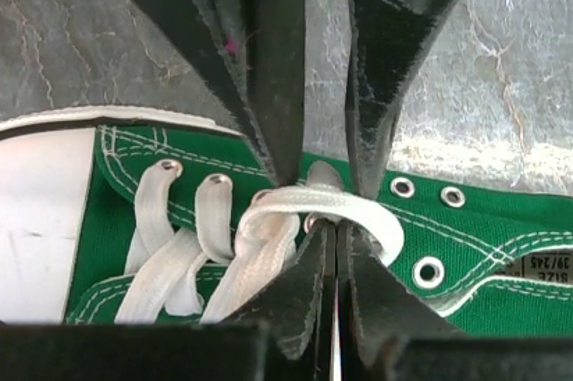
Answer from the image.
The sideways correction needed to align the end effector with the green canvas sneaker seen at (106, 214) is seven centimetres left.
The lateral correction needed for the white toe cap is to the left.
